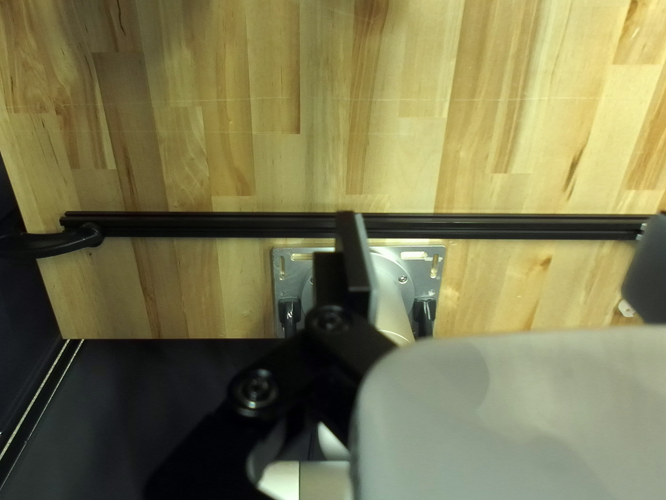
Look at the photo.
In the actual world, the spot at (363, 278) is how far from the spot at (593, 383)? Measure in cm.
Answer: 5.0 cm
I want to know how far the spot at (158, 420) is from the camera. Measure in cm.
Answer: 77.3 cm
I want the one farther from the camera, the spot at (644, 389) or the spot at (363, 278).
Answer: The spot at (363, 278)
